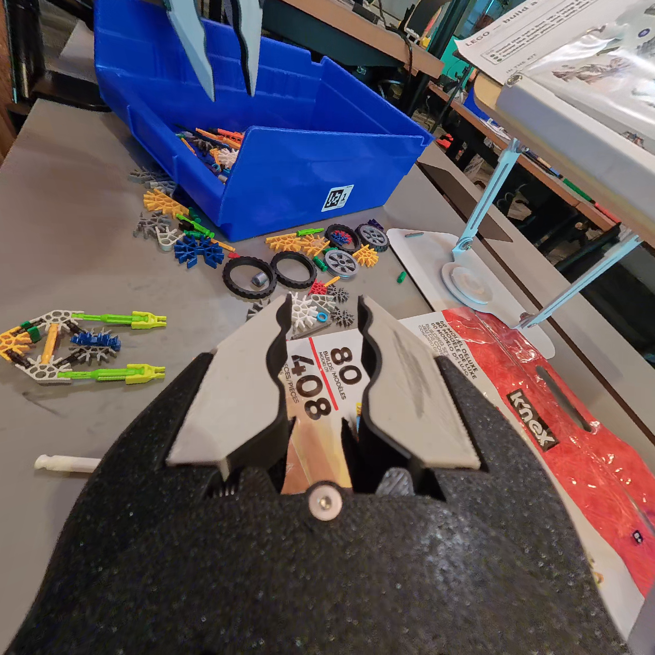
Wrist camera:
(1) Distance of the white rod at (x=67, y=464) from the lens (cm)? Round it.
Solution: 13
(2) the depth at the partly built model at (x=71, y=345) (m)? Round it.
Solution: 0.16
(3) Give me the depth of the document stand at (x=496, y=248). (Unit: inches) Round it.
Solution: 19
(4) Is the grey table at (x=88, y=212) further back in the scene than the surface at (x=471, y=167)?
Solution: no
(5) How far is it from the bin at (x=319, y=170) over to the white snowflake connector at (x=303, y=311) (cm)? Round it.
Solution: 13
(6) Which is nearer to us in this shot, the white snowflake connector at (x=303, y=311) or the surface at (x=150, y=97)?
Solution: white snowflake connector at (x=303, y=311)
